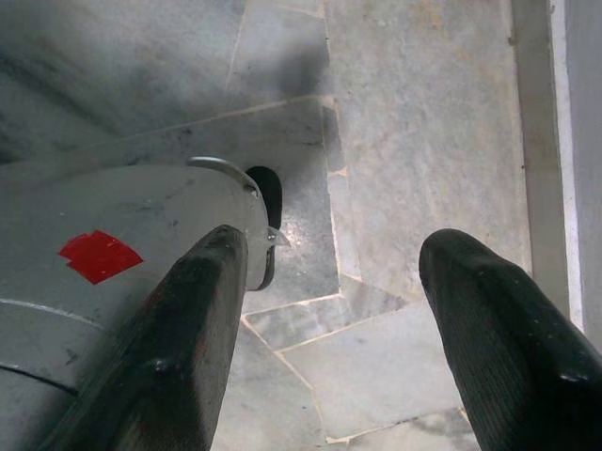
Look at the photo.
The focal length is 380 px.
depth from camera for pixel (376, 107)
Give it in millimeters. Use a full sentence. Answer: Pixel (376, 107) appears at a camera distance of 595mm.
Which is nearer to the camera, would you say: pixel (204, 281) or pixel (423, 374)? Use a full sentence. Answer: Between pixel (204, 281) and pixel (423, 374), the one that comes first in depth is pixel (204, 281).
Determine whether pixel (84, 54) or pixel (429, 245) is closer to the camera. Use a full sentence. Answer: Comparing pixel (84, 54) and pixel (429, 245), the smaller distance from the camera belongs to pixel (429, 245).
